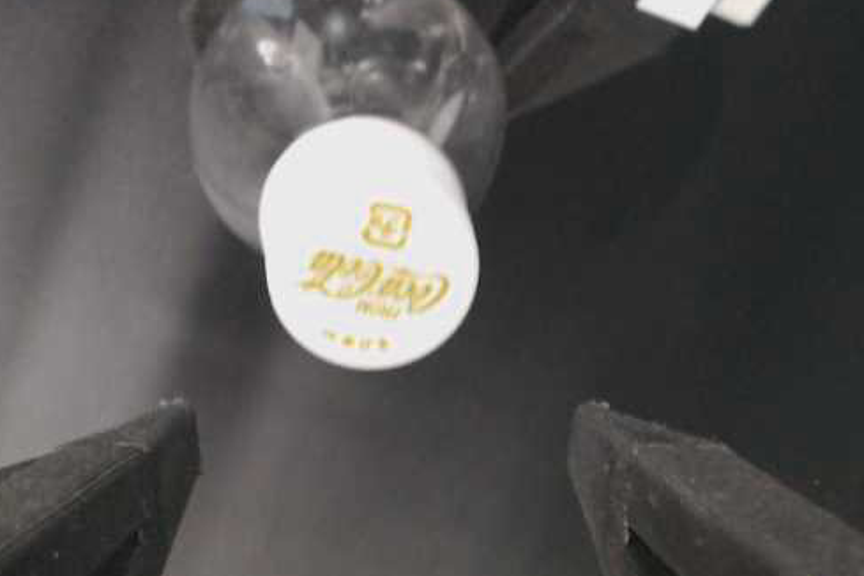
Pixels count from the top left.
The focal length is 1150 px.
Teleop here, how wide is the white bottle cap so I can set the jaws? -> About 1.1 inches.
